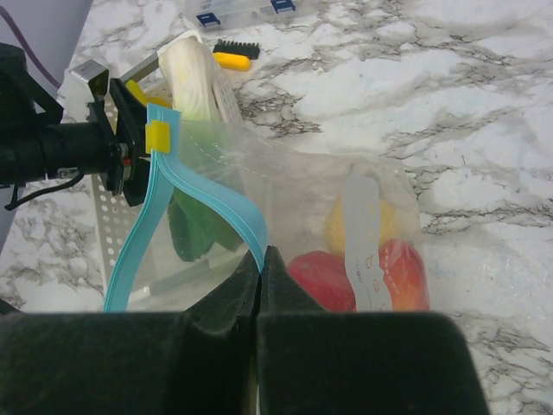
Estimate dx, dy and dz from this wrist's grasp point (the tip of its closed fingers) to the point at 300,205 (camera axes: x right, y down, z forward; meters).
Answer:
(0.031, -0.024, 0.248)

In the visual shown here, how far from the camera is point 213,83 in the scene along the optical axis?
1.198 feet

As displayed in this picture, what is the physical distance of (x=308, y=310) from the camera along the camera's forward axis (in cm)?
7.9

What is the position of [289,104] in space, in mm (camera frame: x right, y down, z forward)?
(13, -136, 440)

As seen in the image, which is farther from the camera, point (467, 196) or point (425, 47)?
point (425, 47)

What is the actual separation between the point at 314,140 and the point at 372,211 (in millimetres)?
149

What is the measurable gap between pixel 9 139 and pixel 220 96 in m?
0.198

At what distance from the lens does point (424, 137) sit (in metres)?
0.365

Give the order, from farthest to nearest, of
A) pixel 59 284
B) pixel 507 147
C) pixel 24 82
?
pixel 59 284
pixel 507 147
pixel 24 82

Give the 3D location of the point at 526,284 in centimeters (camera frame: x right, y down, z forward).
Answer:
(22.4, 6.8, 30.3)

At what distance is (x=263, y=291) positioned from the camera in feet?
0.313

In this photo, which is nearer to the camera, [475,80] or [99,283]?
[475,80]

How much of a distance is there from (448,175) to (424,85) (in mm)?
108

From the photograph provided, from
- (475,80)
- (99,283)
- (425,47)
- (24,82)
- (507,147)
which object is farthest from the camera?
(99,283)

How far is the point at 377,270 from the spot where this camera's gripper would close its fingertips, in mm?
143

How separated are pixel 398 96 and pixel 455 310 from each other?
23.7 centimetres

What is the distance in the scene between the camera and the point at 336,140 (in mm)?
404

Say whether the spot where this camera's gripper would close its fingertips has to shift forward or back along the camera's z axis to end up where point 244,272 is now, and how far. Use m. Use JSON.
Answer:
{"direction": "back", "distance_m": 0.039}

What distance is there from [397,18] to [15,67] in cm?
40.0

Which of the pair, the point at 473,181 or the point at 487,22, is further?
the point at 487,22

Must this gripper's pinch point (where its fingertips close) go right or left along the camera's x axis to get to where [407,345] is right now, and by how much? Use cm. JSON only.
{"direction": "right", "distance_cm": 1.8}

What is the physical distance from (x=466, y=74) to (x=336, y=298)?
285 millimetres

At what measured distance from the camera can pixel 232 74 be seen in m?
0.486

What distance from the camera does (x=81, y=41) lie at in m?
0.654

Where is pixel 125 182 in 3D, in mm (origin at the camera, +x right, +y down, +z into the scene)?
(-170, -29, 376)

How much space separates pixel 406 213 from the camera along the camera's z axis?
34.4 centimetres

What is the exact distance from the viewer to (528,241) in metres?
0.310
